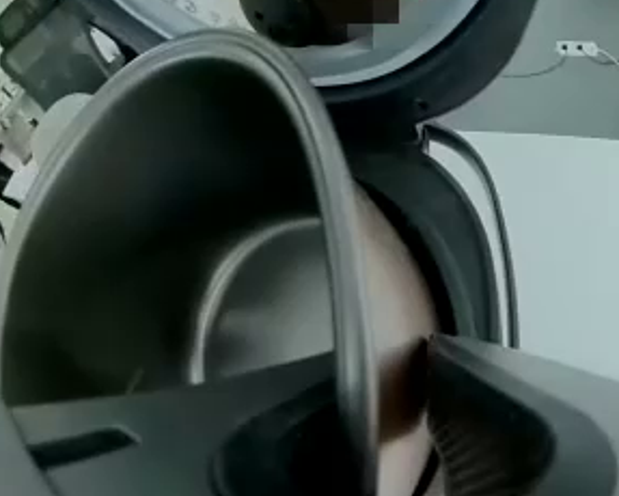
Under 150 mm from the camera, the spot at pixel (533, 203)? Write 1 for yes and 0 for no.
0
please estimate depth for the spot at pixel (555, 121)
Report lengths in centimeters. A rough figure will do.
The camera is 103 cm from the spot at pixel (555, 121).
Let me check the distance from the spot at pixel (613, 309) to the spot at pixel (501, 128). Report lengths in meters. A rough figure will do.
Around 1.18 m, point to point.
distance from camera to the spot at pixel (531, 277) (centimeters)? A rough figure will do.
Close to 29 cm.
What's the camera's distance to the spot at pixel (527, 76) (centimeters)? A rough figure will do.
117 cm, roughly.
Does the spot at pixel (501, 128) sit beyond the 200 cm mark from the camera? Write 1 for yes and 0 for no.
0
